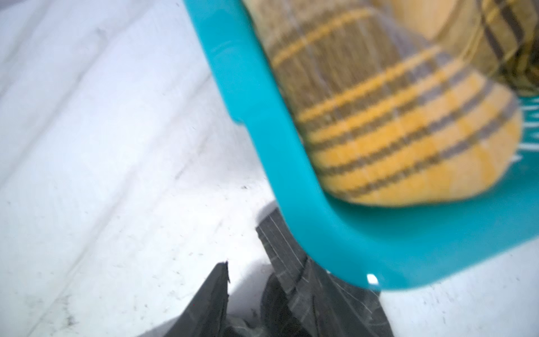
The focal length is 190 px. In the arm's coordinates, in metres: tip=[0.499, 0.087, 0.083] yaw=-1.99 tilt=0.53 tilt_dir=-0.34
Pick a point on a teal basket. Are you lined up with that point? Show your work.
Teal basket: at (292, 174)
Going straight down, the gripper lands at: (268, 234)
Offset right in the picture ≈ 0.011 m
Offset up in the picture ≈ 0.045 m
Picture right, in the arm's axes = (cos(yaw), sin(yaw)) = (cos(-1.99), sin(-1.99)) = (-0.407, -0.913)
Picture up, in the arm's axes = (-sin(yaw), cos(yaw)) = (0.913, -0.407)
Move = offset right × picture right + offset up × picture up = 0.011 × (-0.407, -0.913) + 0.045 × (0.913, -0.407) = (0.037, -0.028) m
Goal = tip + move = (0.499, 0.087) + (0.037, -0.028) = (0.536, 0.059) m
Length of the move = √(0.037² + (-0.028)²) = 0.046 m
Lined up (within 0.02 m)? 0.046 ≥ 0.02, so no
